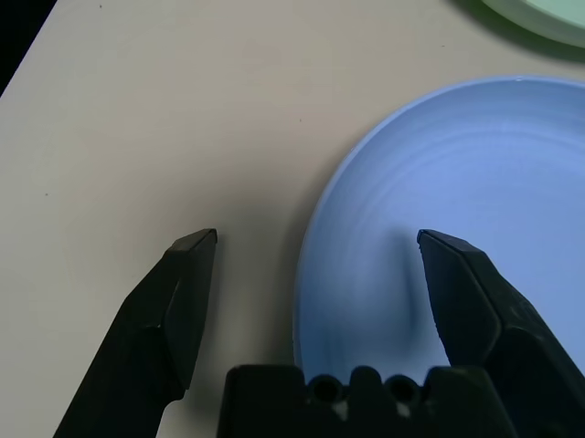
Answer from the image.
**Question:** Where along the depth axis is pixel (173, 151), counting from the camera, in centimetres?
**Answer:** 15.7

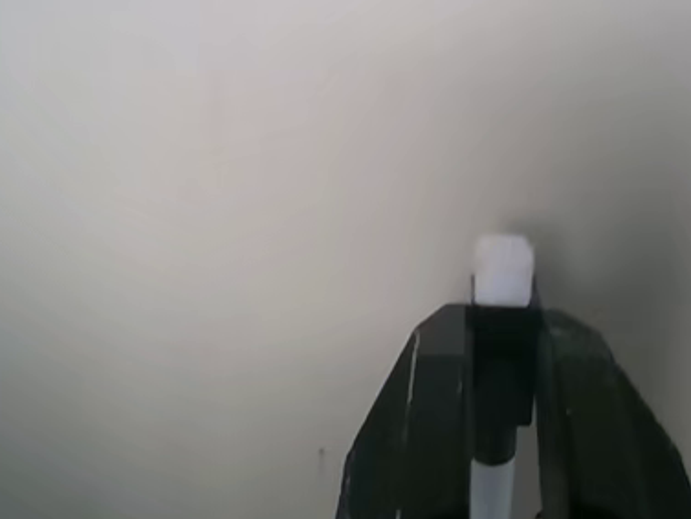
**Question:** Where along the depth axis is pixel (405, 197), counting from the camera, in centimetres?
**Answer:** 14.2

